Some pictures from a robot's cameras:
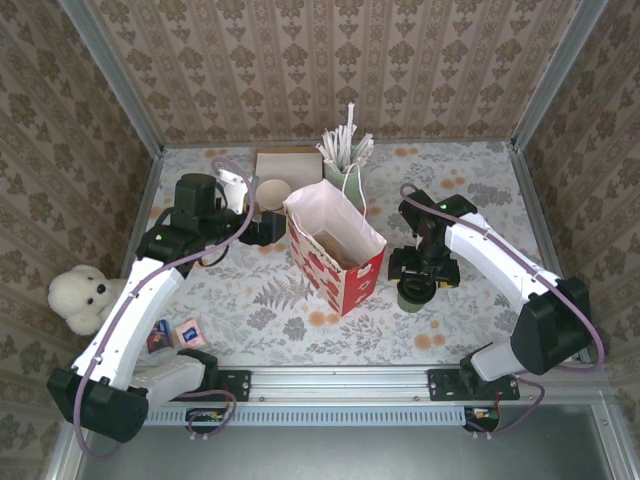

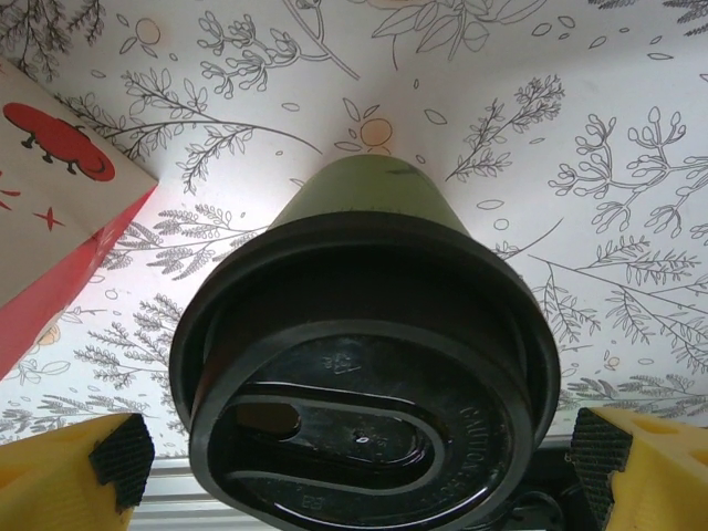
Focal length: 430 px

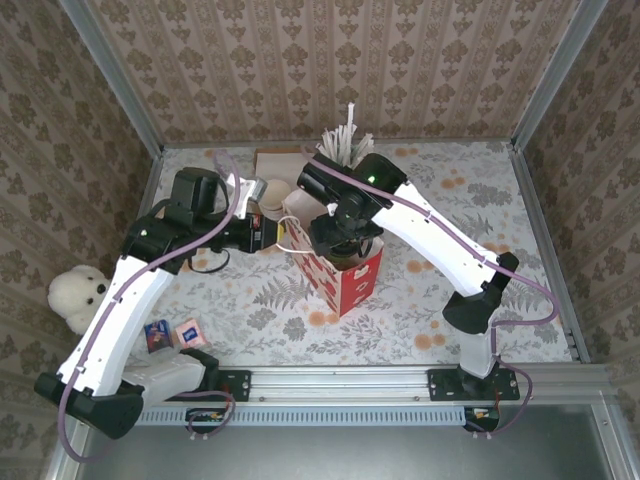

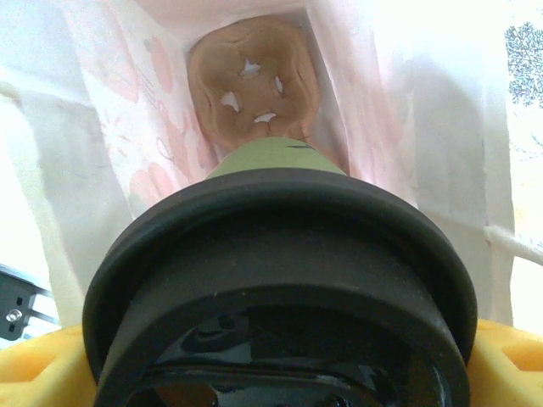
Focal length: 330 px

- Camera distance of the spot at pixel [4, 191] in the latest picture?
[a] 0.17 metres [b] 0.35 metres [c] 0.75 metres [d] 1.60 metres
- b
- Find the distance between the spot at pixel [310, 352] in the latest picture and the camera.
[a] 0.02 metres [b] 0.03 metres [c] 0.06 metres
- c
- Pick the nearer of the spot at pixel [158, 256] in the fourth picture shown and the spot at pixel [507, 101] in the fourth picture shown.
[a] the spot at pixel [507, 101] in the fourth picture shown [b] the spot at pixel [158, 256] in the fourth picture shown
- b
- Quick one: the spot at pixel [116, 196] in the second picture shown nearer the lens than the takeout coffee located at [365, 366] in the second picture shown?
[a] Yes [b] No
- b
